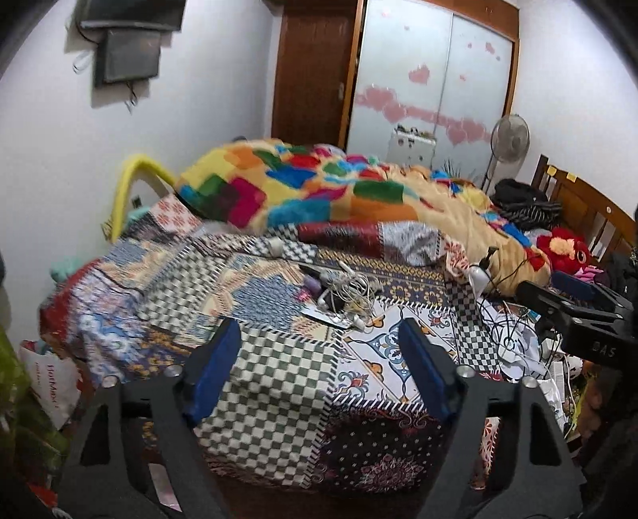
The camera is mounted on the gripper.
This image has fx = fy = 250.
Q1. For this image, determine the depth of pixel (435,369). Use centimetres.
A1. 8.2

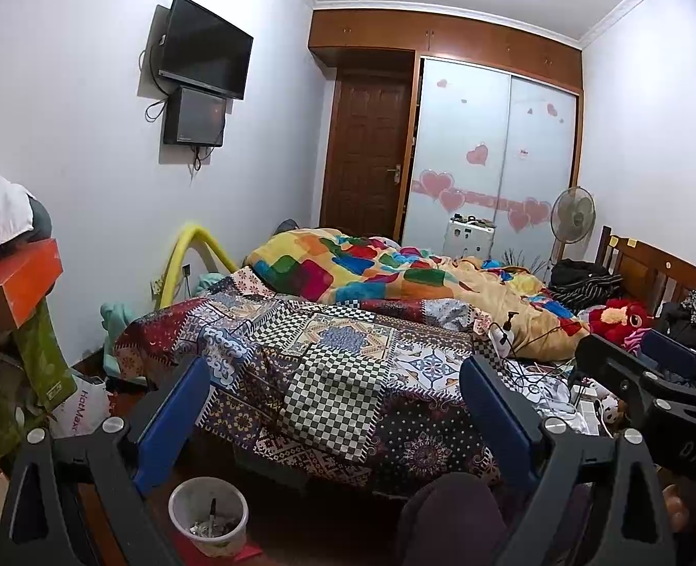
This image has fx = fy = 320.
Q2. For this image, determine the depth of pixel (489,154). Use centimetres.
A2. 230.8

